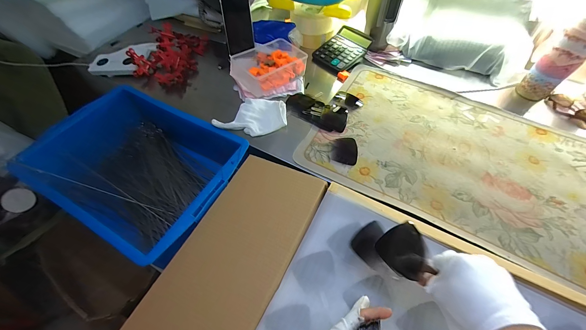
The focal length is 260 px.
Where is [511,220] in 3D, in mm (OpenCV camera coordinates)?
(399, 100, 467)

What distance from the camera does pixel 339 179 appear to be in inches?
20.22

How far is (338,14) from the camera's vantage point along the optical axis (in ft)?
2.317

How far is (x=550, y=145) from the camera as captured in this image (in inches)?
22.61

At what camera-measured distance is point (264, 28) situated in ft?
2.434

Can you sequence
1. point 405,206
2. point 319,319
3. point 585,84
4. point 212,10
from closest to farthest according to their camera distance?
point 319,319
point 405,206
point 585,84
point 212,10

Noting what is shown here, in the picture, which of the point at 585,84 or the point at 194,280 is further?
the point at 585,84

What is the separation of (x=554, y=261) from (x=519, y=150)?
0.242 m

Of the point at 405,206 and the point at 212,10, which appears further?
the point at 212,10

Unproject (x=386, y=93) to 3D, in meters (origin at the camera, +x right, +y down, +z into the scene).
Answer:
(0.244, -0.186, 0.667)

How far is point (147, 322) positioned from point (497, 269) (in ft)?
1.564

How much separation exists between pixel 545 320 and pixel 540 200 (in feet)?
0.716

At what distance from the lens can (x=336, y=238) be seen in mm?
458

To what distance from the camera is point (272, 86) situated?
0.669m

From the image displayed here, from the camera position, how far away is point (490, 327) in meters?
0.240

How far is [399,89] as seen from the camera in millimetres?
680

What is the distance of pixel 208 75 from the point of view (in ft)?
2.534

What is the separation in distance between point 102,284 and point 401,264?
1149 millimetres

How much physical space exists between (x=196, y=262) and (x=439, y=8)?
0.953m

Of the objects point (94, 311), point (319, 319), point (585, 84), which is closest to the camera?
point (319, 319)

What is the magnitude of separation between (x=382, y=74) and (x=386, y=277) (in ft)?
1.756

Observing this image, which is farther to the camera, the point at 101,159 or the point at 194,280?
the point at 101,159

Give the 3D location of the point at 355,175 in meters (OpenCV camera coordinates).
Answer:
(0.127, 0.021, 0.523)
